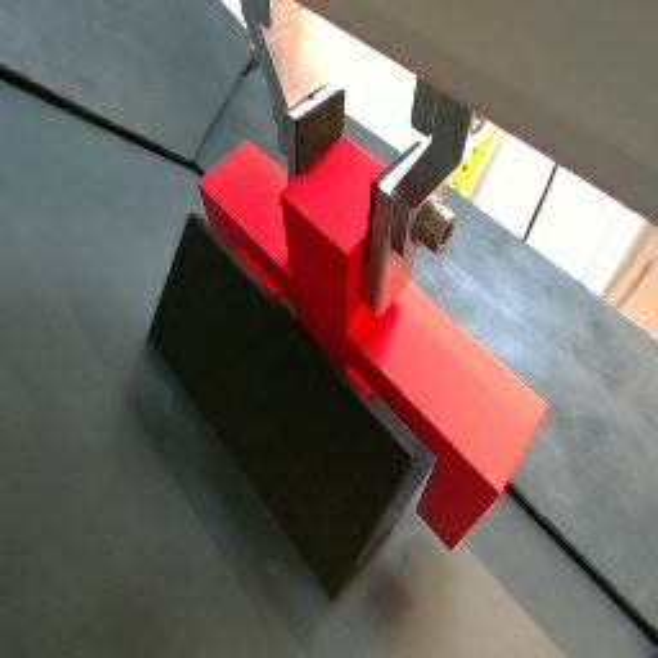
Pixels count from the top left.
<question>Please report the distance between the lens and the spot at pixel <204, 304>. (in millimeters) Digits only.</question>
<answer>167</answer>
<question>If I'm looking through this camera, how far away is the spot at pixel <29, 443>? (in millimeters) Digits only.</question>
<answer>113</answer>
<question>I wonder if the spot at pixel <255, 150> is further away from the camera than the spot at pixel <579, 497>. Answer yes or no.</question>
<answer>no</answer>
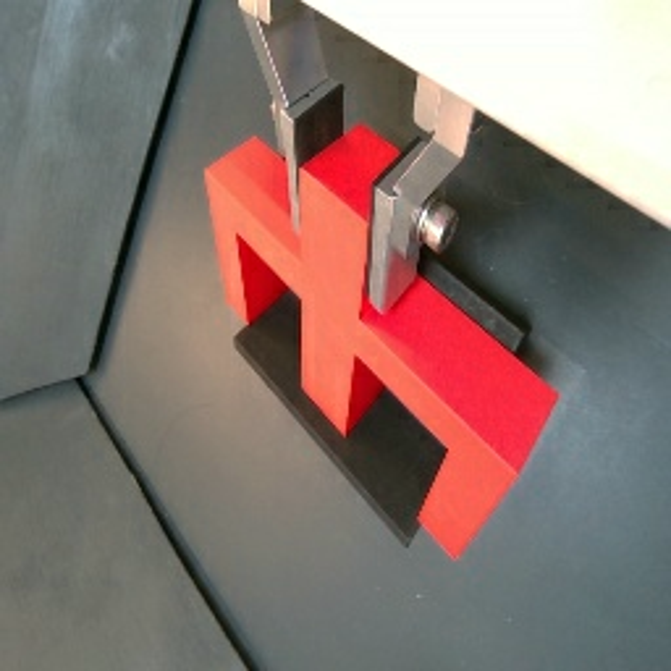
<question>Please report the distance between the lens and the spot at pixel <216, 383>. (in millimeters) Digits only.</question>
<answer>284</answer>
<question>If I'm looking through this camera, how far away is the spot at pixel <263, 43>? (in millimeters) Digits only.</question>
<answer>118</answer>
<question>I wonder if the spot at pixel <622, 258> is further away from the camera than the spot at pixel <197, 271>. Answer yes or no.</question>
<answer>no</answer>
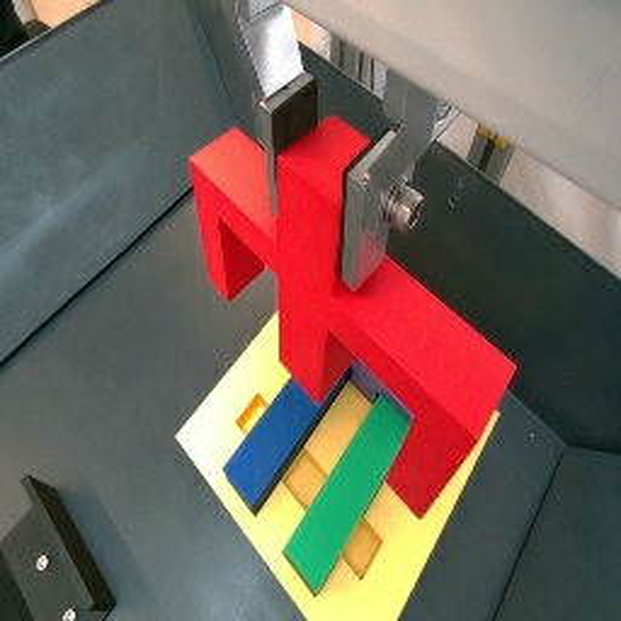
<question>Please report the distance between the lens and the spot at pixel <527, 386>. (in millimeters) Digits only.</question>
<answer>427</answer>
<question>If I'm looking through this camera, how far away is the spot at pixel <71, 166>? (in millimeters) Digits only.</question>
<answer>479</answer>
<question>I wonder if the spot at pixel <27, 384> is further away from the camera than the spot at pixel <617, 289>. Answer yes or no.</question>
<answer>yes</answer>
